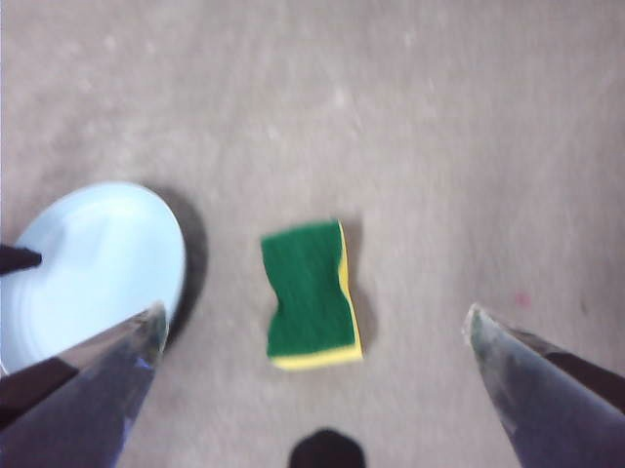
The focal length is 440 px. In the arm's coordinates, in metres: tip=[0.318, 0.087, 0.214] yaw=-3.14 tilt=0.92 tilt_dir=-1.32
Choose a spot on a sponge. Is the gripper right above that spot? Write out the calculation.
Sponge: at (311, 293)
Spot straight below the gripper: (406, 409)
Offset right in the picture ≈ -0.059 m
Offset up in the picture ≈ 0.076 m
Picture right, in the arm's axes = (cos(yaw), sin(yaw)) = (cos(-3.14), sin(-3.14)) = (-1.000, -0.002)
Picture up, in the arm's axes = (-sin(yaw), cos(yaw)) = (0.002, -1.000)
Move = offset right × picture right + offset up × picture up = -0.059 × (-1.000, -0.002) + 0.076 × (0.002, -1.000) = (0.059, -0.076) m
New position = tip + move = (0.318, 0.087) + (0.059, -0.076) = (0.377, 0.011) m
Length of the move = √(0.059² + (-0.076)²) = 0.096 m
Lined up (within 0.02 m)? 0.096 ≥ 0.02, so no
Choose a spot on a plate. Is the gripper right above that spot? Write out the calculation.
Plate: at (99, 264)
Spot straight below the gripper: (406, 409)
Offset right in the picture ≈ -0.292 m
Offset up in the picture ≈ 0.142 m
Picture right, in the arm's axes = (cos(yaw), sin(yaw)) = (cos(-3.14), sin(-3.14)) = (-1.000, -0.002)
Picture up, in the arm's axes = (-sin(yaw), cos(yaw)) = (0.002, -1.000)
Move = offset right × picture right + offset up × picture up = -0.292 × (-1.000, -0.002) + 0.142 × (0.002, -1.000) = (0.292, -0.141) m
New position = tip + move = (0.318, 0.087) + (0.292, -0.141) = (0.610, -0.054) m
Length of the move = √(0.292² + (-0.141)²) = 0.324 m
Lined up (within 0.02 m)? 0.324 ≥ 0.02, so no
